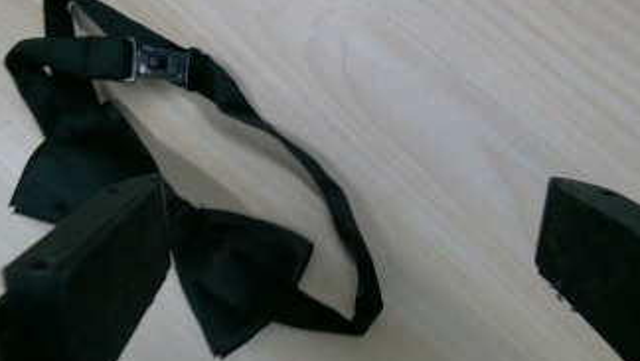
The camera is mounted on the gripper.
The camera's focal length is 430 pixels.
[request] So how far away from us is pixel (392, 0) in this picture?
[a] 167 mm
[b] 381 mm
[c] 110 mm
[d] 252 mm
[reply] [a] 167 mm
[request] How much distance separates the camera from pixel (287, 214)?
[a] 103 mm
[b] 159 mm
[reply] [b] 159 mm
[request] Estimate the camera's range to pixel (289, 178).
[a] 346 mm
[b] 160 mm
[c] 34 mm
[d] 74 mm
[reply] [b] 160 mm
